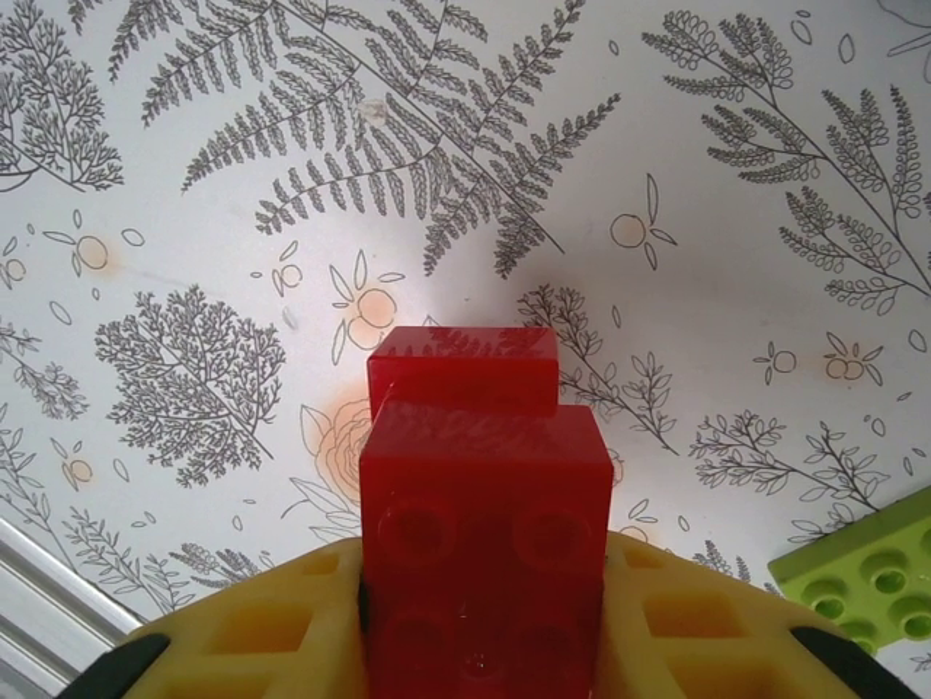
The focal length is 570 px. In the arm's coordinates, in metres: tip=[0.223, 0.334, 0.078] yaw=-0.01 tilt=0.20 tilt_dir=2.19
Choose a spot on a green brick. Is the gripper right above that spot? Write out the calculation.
Green brick: at (861, 575)
Spot straight below the gripper: (477, 565)
Offset right in the picture ≈ 0.094 m
Offset up in the picture ≈ -0.038 m
Picture right, in the arm's axes = (cos(yaw), sin(yaw)) = (cos(-0.01), sin(-0.01)) = (1.000, -0.010)
Picture up, in the arm's axes = (-sin(yaw), cos(yaw)) = (0.010, 1.000)
Move = offset right × picture right + offset up × picture up = 0.094 × (1.000, -0.010) + (-0.038) × (0.010, 1.000) = (0.094, -0.039) m
Target = tip + move = (0.223, 0.334) + (0.094, -0.039) = (0.317, 0.295) m
Length of the move = √(0.094² + (-0.039)²) = 0.102 m
Lined up (within 0.02 m)? 0.102 ≥ 0.02, so no
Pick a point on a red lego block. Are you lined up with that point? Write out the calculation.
Red lego block: at (496, 367)
Spot straight below the gripper: (477, 565)
Offset right in the picture ≈ 0.003 m
Offset up in the picture ≈ 0.032 m
Picture right, in the arm's axes = (cos(yaw), sin(yaw)) = (cos(-0.01), sin(-0.01)) = (1.000, -0.010)
Picture up, in the arm's axes = (-sin(yaw), cos(yaw)) = (0.010, 1.000)
Move = offset right × picture right + offset up × picture up = 0.003 × (1.000, -0.010) + 0.032 × (0.010, 1.000) = (0.003, 0.032) m
Target = tip + move = (0.223, 0.334) + (0.003, 0.032) = (0.226, 0.366) m
Length of the move = √(0.003² + 0.032²) = 0.032 m
Lined up (within 0.02 m)? 0.032 ≥ 0.02, so no
